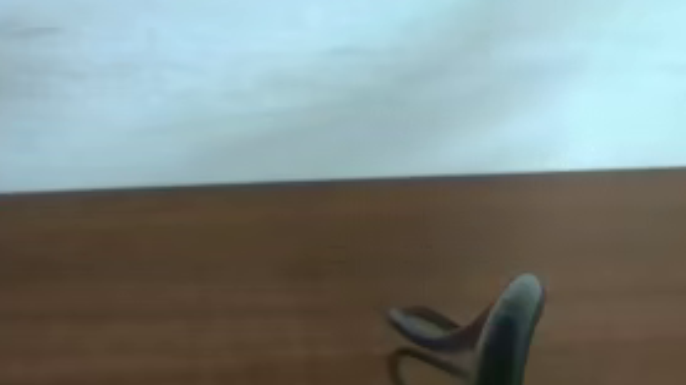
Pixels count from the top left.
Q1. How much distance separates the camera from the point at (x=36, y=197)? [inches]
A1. 26.4

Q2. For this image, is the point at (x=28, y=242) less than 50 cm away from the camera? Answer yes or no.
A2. no

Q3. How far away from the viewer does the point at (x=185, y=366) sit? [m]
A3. 0.584

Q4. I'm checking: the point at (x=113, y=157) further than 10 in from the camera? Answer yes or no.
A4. yes

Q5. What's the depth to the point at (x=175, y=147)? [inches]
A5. 24.6

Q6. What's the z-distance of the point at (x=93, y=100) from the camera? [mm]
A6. 579

